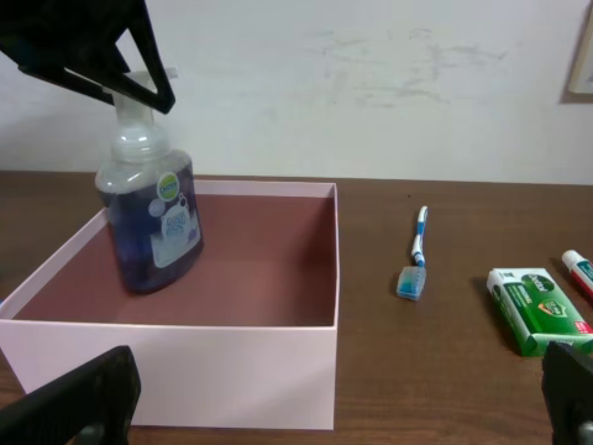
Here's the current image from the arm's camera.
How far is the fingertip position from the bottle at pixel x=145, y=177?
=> 9.9 inches in a straight line.
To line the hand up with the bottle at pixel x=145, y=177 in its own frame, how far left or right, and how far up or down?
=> You'd move 5.4 inches to the left and 0.9 inches down.
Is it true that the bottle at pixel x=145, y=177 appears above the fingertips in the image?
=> Yes.
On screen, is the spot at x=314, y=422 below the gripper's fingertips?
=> Yes.
